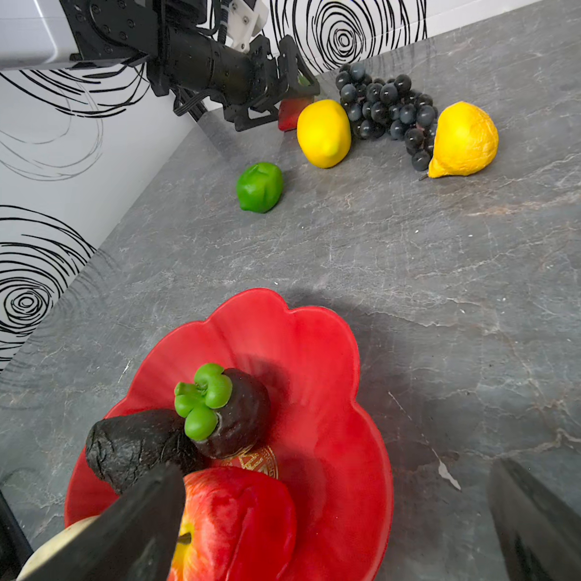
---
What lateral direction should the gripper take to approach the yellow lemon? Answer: Right
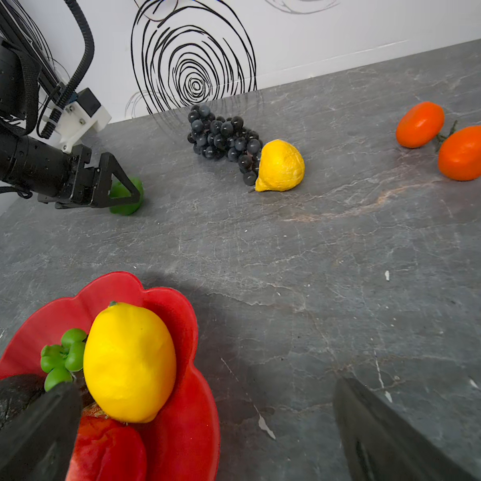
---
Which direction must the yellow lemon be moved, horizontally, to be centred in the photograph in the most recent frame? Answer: Right
